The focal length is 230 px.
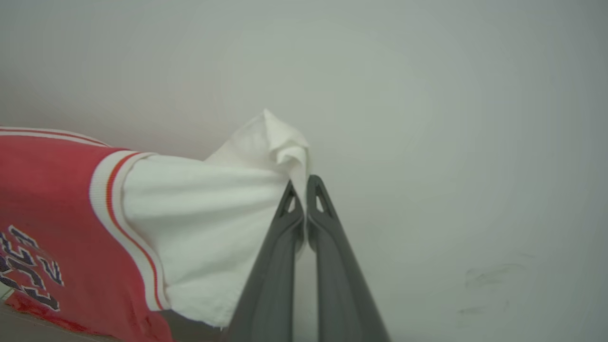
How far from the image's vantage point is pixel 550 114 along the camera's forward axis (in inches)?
10.03

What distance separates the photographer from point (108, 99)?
25.6cm

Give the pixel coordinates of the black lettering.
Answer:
(28, 270)

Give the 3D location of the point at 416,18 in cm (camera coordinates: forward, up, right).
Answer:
(22.0, 14.6, 11.1)

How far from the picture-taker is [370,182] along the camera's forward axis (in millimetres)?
300

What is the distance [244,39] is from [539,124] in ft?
1.145

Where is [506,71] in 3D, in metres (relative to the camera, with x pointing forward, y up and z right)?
(0.238, 0.103, 0.218)

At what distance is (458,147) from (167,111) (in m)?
0.346

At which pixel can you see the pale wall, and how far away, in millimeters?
[427, 118], 263 millimeters

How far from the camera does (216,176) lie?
14.5 centimetres

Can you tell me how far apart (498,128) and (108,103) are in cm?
45.5

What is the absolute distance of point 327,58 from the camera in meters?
0.237

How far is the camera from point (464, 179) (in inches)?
11.67

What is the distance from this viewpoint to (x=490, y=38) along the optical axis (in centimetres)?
22.6

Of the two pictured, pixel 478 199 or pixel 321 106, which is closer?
pixel 321 106

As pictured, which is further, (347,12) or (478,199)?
(478,199)

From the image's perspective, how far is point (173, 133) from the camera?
0.896 ft

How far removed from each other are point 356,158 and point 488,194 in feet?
0.625

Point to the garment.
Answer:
(52,198)

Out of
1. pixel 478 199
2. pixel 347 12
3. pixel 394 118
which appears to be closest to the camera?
pixel 347 12
